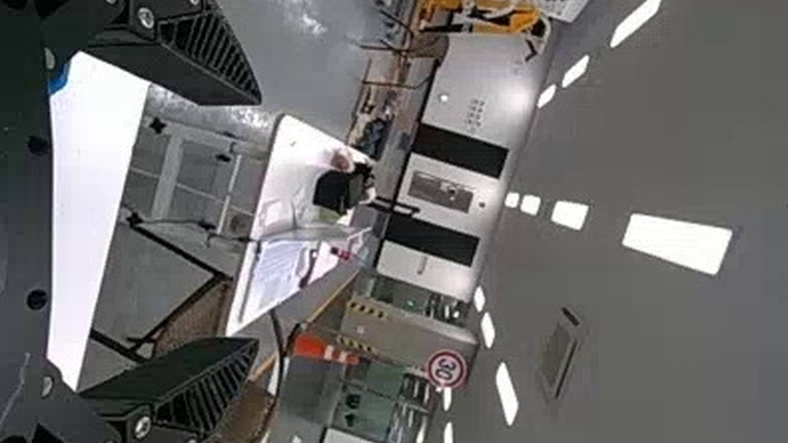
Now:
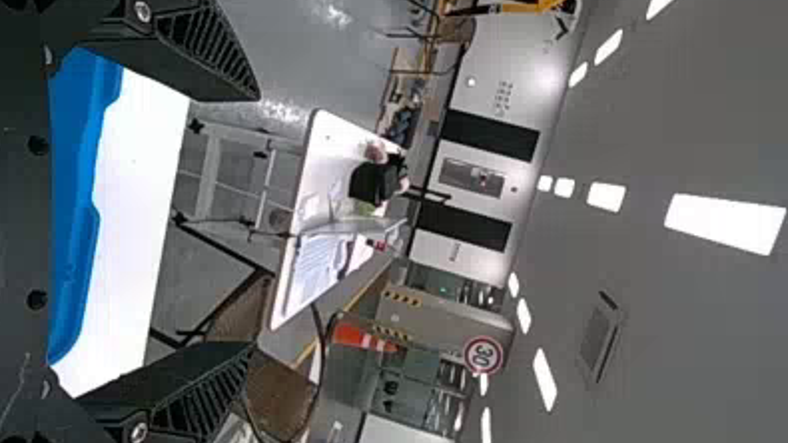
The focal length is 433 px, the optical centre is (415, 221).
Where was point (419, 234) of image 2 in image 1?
[387, 246]
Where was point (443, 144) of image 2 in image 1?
[414, 158]
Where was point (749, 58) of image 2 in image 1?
[701, 89]
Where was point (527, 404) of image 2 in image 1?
[489, 418]
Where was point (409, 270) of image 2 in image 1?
[376, 282]
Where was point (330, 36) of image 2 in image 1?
[303, 45]
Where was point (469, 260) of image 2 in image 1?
[437, 274]
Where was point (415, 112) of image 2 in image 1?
[387, 124]
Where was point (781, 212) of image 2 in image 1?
[727, 234]
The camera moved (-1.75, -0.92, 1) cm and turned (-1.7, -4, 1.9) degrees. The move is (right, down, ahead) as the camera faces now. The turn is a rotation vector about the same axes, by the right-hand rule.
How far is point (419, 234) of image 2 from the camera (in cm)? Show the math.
In image 1: (387, 246)
Lens distortion: small
Without the rotation = (387, 246) rotated by (1.7, 4, -1.9) degrees = (418, 233)
Shift in x = 418 - 419 = -1 px, too small to triangulate
Estimated depth ≈ 997.3 cm
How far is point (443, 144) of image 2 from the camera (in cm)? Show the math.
In image 1: (414, 158)
Lens distortion: small
Without the rotation = (414, 158) rotated by (1.7, 4, -1.9) degrees = (442, 144)
Shift in x = 442 - 443 = -1 px, too small to triangulate
Estimated depth ≈ 983.6 cm
